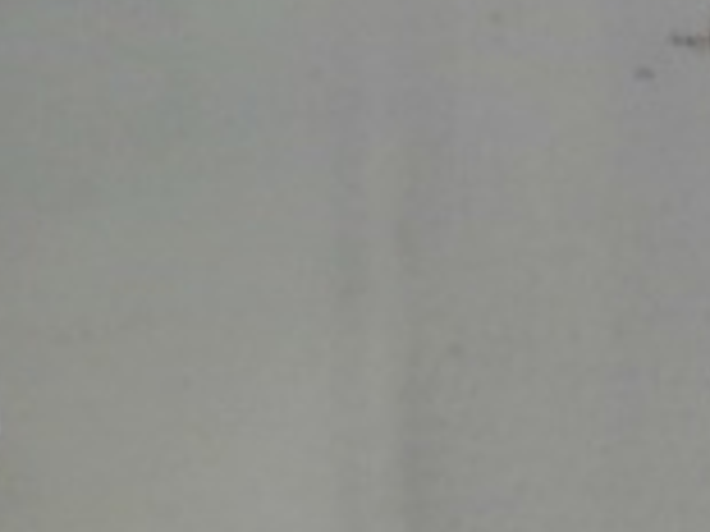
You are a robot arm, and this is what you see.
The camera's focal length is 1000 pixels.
The range from the camera to the spot at x=254, y=323 is 10.4 inches.
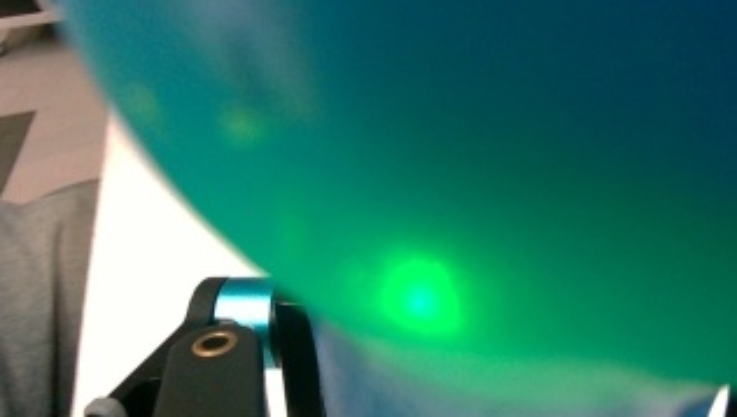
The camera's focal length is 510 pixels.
The range from the camera to the spot at x=3, y=126 is 65.6 inches.
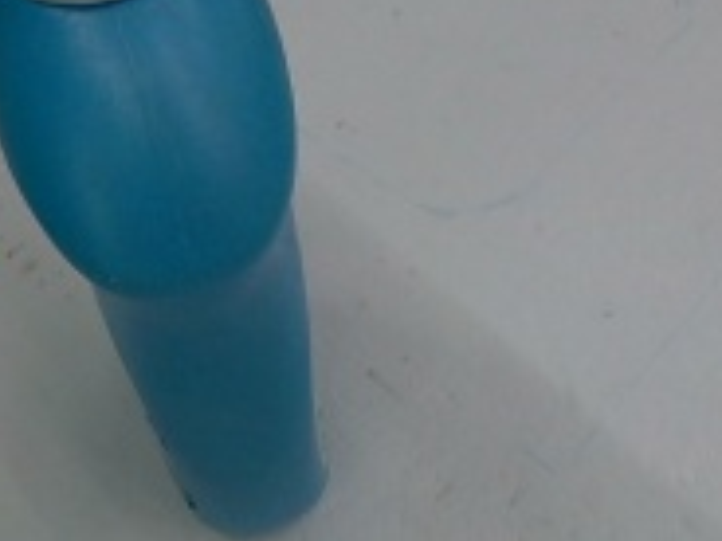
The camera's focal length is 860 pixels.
The range from the camera to the spot at x=437, y=52 is 14.6 inches.
